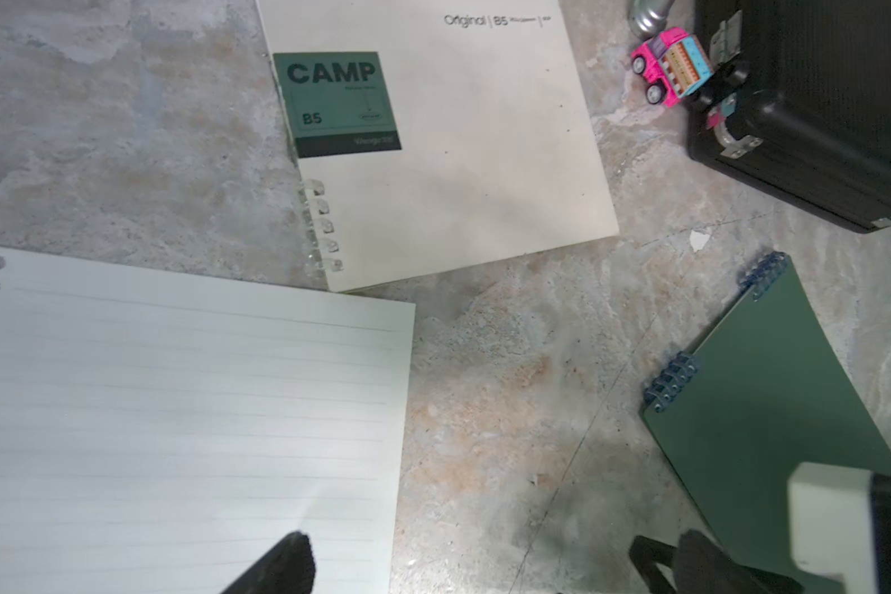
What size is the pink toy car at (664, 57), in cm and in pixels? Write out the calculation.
Actual span ~ 4.4 cm
Endpoints: (653, 37), (686, 94)
Apparent span = sqrt((686 - 653)**2 + (94 - 37)**2) = 66 px
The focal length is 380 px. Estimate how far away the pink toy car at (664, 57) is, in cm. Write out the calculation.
Distance = focal length * actual span / apparent span = 380 * 4.4 / 66 = 25.3 cm
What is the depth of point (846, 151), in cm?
25.7
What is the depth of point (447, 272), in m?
0.221
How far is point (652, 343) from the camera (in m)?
0.263
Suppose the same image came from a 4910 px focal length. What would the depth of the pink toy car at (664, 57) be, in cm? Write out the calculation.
Distance = focal length * actual span / apparent span = 4910 * 4.4 / 66 = 327.3 cm
